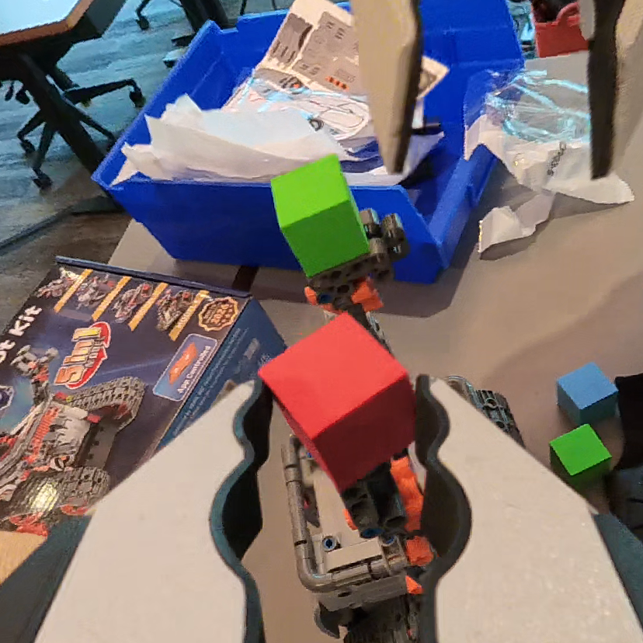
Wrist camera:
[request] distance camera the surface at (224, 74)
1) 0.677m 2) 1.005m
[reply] 1
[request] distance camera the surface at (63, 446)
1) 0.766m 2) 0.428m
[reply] 2
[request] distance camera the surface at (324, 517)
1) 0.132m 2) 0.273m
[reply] 2
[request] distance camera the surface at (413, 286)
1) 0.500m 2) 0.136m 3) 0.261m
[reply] 1
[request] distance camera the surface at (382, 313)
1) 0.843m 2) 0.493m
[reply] 2
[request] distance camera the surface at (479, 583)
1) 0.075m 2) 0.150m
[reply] 1
